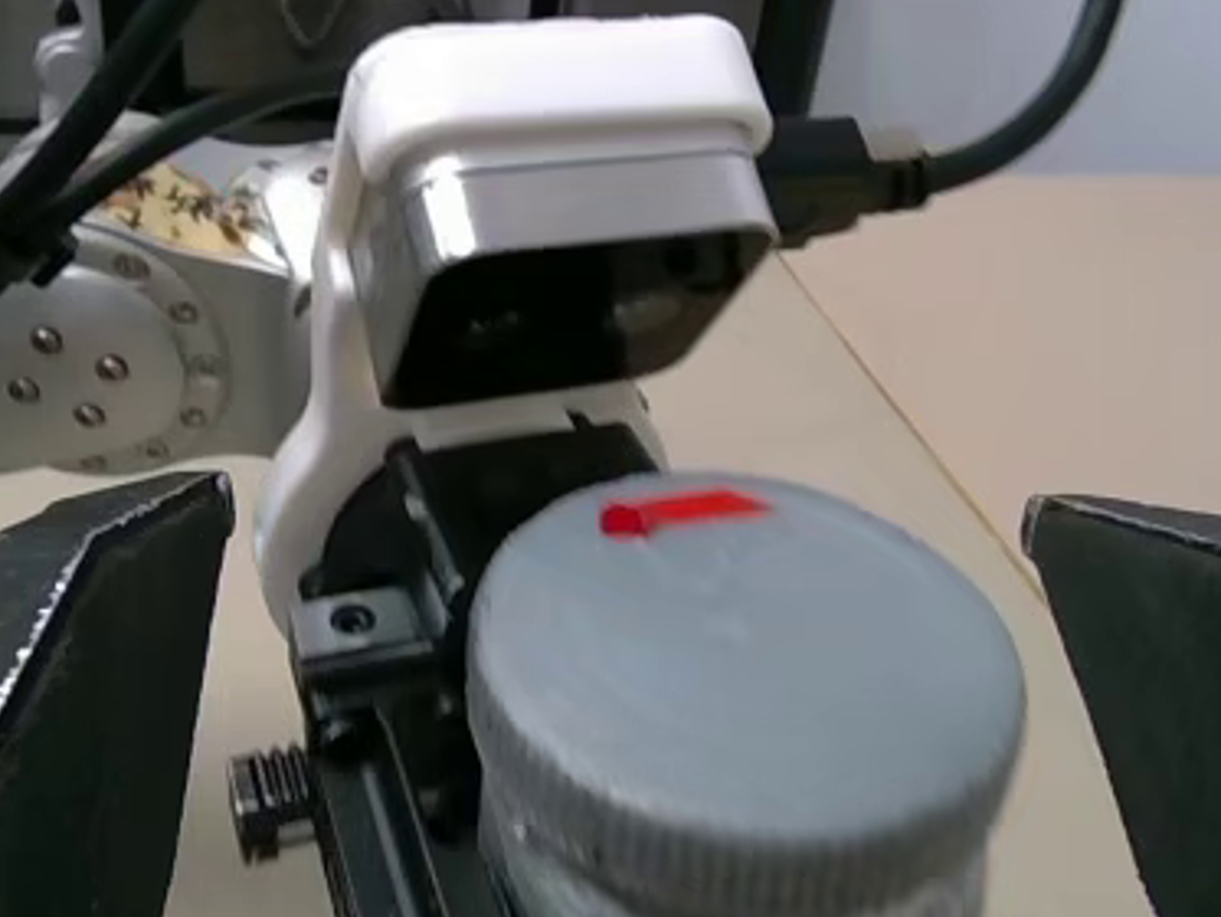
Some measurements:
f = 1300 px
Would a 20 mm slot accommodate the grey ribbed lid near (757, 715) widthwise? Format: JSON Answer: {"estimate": false}
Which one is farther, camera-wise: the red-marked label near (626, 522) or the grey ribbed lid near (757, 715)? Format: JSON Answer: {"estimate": "red-marked label"}
